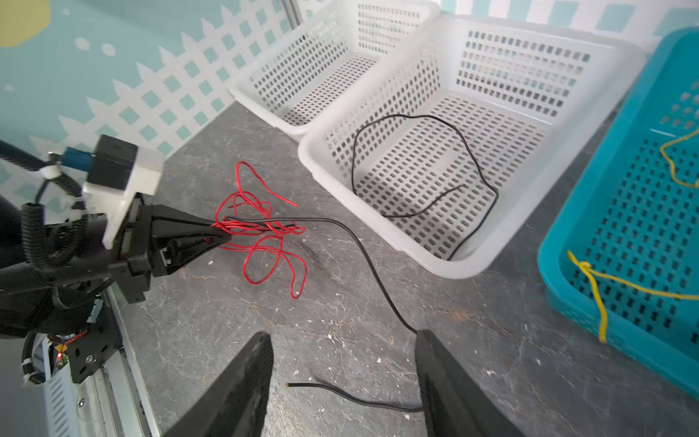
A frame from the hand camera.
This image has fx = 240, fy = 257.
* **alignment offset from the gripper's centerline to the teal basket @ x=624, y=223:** Right by 32.5 cm, down by 5.1 cm.
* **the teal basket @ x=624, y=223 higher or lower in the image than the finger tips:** Higher.
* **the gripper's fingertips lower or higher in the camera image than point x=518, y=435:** Higher.
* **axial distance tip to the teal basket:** 18.8 cm.
